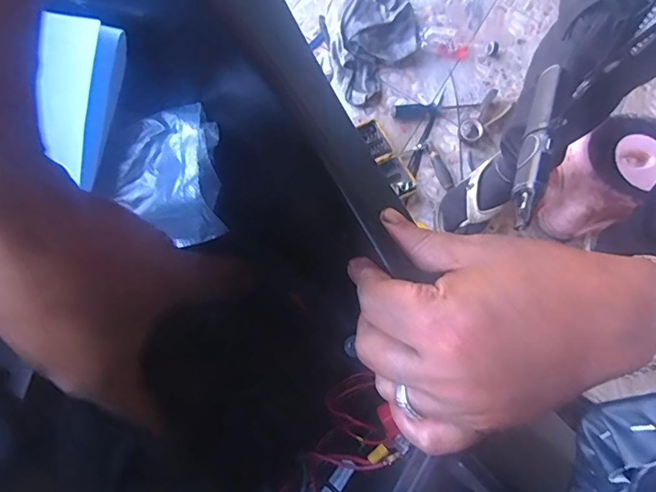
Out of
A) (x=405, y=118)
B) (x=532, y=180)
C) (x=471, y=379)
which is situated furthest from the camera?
(x=405, y=118)

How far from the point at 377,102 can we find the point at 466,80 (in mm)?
235

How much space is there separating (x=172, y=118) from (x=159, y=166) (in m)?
0.029

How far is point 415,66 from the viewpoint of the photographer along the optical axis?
1.106 metres

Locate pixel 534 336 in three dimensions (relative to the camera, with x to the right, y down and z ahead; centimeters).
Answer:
(8.0, 3.5, 18.1)

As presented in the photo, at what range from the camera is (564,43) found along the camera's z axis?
22.53 inches

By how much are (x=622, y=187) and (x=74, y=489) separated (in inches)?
37.23

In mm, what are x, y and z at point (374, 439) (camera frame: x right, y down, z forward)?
(34, 141, 339)

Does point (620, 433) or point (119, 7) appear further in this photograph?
point (119, 7)

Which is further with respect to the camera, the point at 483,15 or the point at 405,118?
the point at 483,15

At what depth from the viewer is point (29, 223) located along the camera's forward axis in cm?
14.6

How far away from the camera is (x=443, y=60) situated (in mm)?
1116

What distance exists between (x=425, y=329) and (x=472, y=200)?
32.11 inches

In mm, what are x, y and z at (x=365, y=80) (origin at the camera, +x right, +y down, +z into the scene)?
(86, -378, 1060)

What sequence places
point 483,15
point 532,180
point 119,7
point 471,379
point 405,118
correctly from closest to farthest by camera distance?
point 471,379, point 119,7, point 532,180, point 405,118, point 483,15

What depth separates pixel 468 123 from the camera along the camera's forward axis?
3.440 feet

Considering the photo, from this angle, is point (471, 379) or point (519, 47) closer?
point (471, 379)

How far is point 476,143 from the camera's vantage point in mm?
1048

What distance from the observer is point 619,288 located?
0.608 feet

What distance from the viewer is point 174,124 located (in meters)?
0.268

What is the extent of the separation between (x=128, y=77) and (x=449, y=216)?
2.576 feet

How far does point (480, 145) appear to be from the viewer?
1.049 metres

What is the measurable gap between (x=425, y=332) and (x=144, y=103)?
205mm
